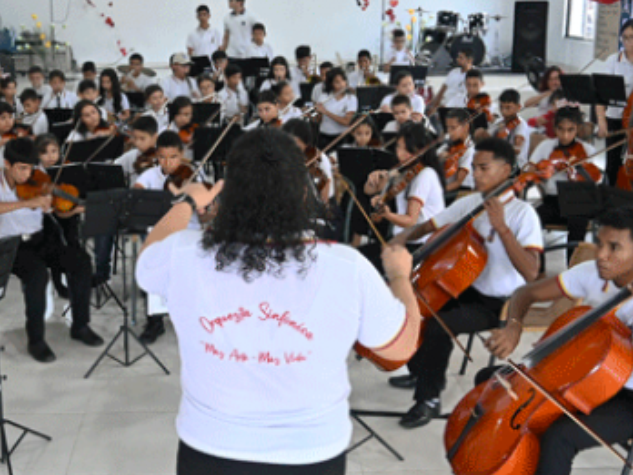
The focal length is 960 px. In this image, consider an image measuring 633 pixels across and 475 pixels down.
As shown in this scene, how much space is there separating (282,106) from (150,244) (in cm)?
501

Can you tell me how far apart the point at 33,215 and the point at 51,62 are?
8.86 meters

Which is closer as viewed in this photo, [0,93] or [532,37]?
[0,93]

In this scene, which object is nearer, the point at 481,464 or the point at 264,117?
the point at 481,464

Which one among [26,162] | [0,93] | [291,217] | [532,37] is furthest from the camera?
[532,37]

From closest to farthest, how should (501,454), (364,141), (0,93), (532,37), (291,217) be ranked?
(291,217) → (501,454) → (364,141) → (0,93) → (532,37)

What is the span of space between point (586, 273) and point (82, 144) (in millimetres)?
2954

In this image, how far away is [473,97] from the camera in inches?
271

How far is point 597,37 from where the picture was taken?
11624mm

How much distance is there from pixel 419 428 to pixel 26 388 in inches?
65.7

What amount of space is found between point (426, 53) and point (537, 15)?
5.32 ft

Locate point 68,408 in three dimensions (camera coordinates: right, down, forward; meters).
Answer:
(-1.01, 0.70, 3.80)

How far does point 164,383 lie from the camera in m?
4.06

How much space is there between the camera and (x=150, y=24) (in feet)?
44.3

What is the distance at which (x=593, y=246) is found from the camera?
3.65 m

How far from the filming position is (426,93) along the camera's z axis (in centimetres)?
925

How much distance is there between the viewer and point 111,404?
3835 millimetres

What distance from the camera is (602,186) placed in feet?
14.8

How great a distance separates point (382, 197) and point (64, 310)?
5.72 ft

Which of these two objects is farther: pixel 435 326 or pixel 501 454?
pixel 435 326

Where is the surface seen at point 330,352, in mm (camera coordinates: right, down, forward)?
(23, 202, 1678)

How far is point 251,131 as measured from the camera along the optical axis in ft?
5.53

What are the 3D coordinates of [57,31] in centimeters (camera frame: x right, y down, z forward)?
(-366, -290, 1343)
